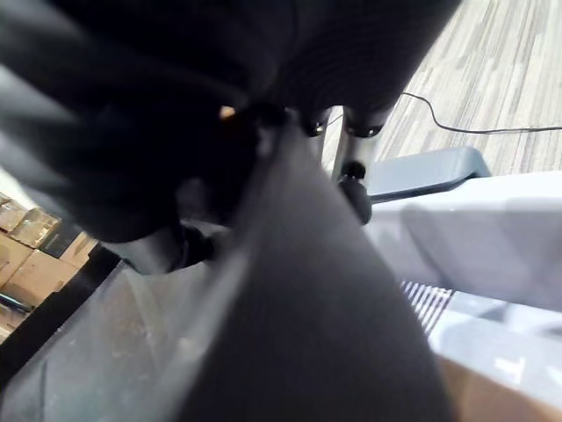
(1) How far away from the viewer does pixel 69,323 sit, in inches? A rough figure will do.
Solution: The depth is 5in.
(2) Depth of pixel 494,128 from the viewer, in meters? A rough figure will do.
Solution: Close to 0.65m.
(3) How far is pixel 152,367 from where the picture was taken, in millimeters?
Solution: 115mm or so.
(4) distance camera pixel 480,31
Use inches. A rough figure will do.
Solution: Around 34in.
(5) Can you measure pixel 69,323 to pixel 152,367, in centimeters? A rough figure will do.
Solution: Approximately 5cm.
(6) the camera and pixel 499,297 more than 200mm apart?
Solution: No
